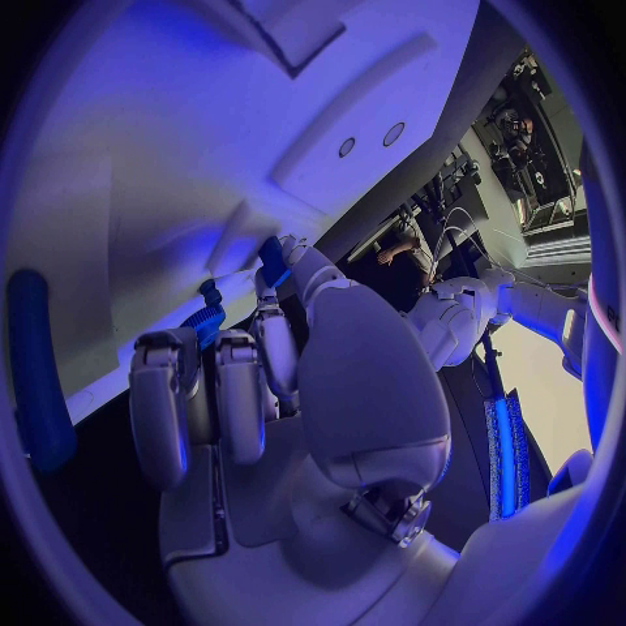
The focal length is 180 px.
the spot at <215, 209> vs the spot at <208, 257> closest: the spot at <215, 209>
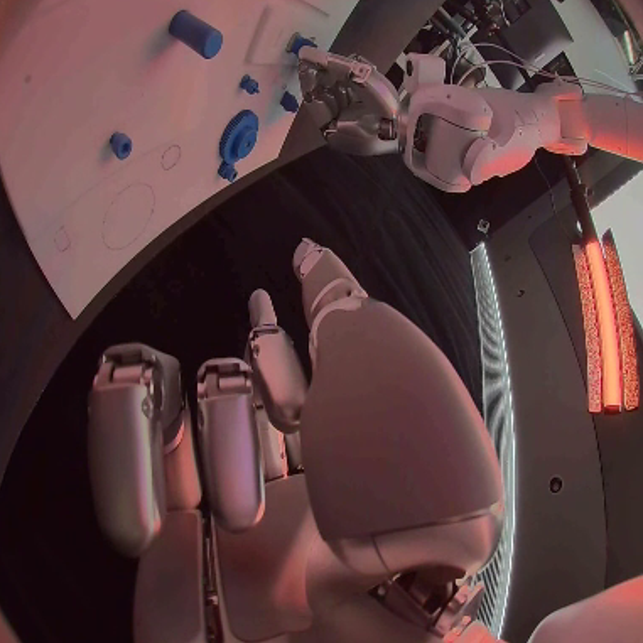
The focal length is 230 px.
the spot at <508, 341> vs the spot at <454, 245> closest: the spot at <508, 341>
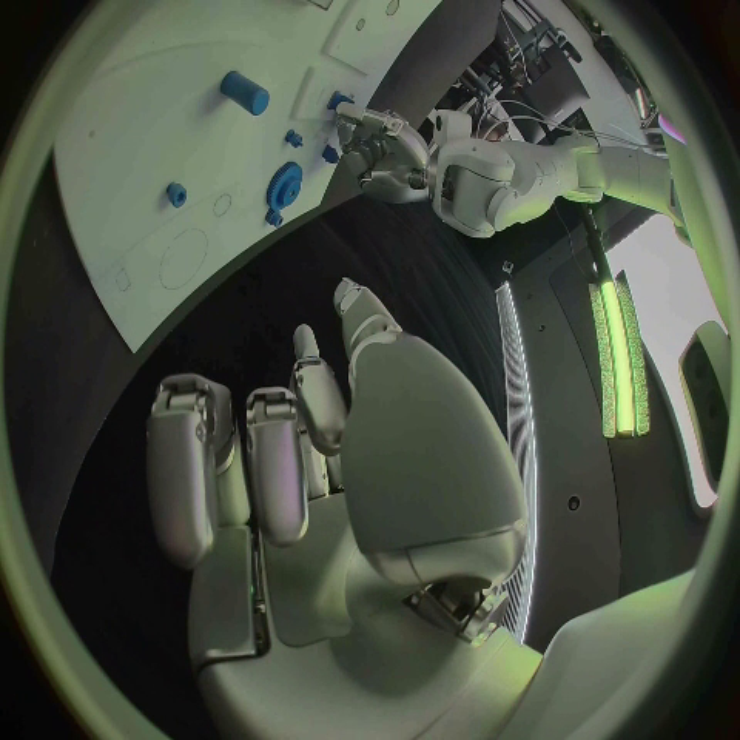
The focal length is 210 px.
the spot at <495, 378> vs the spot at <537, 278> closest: the spot at <495, 378>
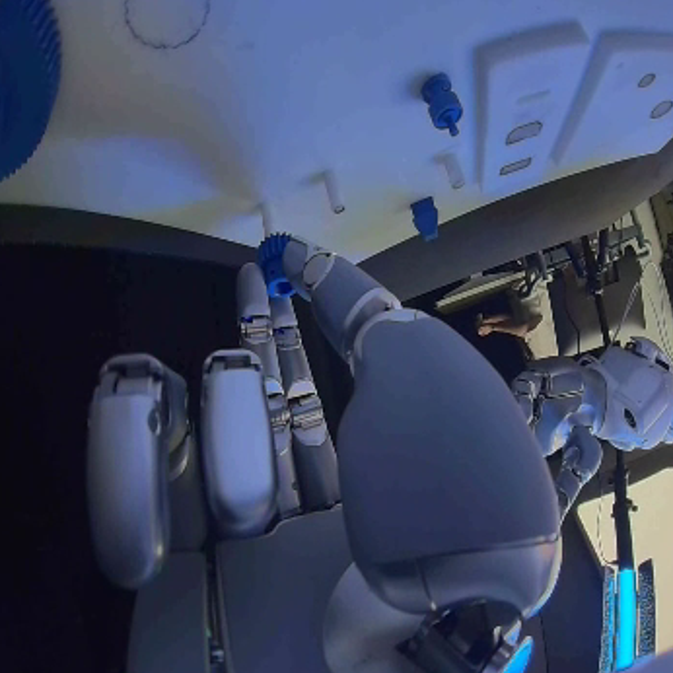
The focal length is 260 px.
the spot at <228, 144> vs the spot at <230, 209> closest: the spot at <228, 144>
